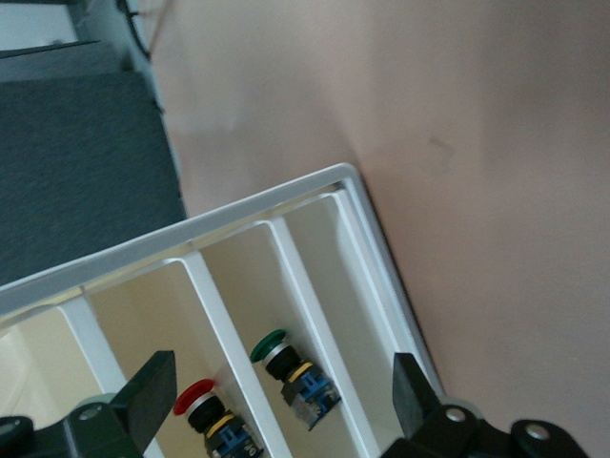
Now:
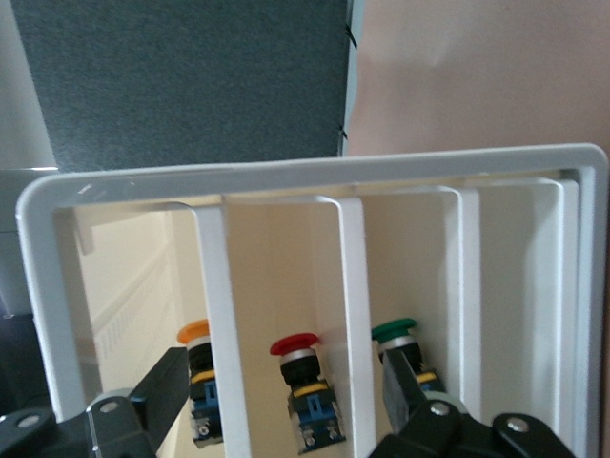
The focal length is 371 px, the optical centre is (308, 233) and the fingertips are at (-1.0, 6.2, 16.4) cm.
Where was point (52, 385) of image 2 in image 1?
out of view
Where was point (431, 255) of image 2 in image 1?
[273, 274]
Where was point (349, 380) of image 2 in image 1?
[246, 402]
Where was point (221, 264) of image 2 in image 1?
[99, 342]
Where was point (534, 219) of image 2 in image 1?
[331, 223]
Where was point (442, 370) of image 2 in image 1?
[315, 356]
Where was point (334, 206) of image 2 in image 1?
[180, 263]
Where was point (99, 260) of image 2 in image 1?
out of view
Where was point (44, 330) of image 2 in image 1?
out of view
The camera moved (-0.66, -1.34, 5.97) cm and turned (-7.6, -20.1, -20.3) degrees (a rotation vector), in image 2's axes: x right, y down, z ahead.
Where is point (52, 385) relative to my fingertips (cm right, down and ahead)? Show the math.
In image 1: out of view, so can't triangulate
Depth ~ 15.0 cm
Right of the camera ~ -10.5 cm
Down from the camera ~ 6.3 cm
Offset = (right, down, depth) - fingertips = (-10.5, 6.3, 15.0) - (-1.0, 6.2, 16.4) = (-9.5, 0.1, -1.4) cm
Between the fingers? no
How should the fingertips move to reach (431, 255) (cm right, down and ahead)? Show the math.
In image 1: (273, 274)
Lens distortion: small
Without the rotation = (273, 274) rotated by (7.6, 20.1, 20.3) degrees = (399, 234)
Shift in x = 399 - 431 = -32 px
Pixels from centre = 399 - 308 = 91 px
Depth = (focal length * move right - pixels from centre * move ahead) / shift = (371 * (-0.66) - 91 * 5.97) / (-32) = (-244.86 - 543.27) / (-32) = -788.13 / (-32) = 24.6 cm
Right of the camera = (x - centre x) * depth / focal length = (431 - 308) * 24.6 / 371 = 8.2 cm
Down from the camera = (y - centre y) * depth / focal length = (255 - 233) * 24.6 / 371 = 1.5 cm
Offset = (right, down, depth) - fingertips = (8.2, 1.5, 24.6) - (-1.0, 6.2, 16.4) = (9.2, -4.7, 8.2) cm
Between the fingers? no
